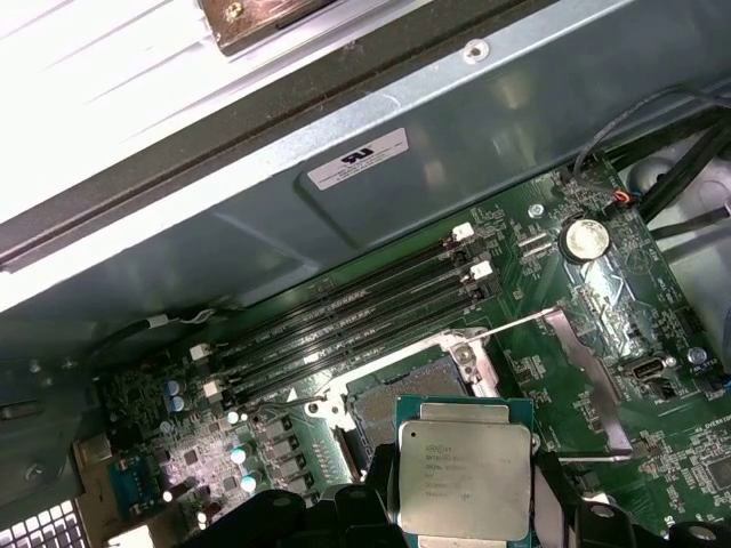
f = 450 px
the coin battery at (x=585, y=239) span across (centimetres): 2
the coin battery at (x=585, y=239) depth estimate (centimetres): 22
